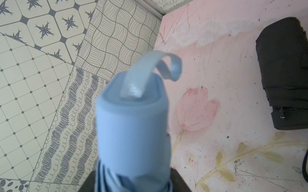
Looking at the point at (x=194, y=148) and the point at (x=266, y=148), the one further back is the point at (x=194, y=148).
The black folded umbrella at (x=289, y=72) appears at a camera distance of 25 cm.
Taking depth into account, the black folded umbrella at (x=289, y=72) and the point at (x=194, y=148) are 21 cm apart.
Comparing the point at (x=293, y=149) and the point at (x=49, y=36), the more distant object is the point at (x=49, y=36).
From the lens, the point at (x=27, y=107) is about 42 cm away.
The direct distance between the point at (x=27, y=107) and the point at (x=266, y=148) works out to 57 cm.
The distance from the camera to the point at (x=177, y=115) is 44 cm.
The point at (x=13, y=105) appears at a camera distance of 40 cm.
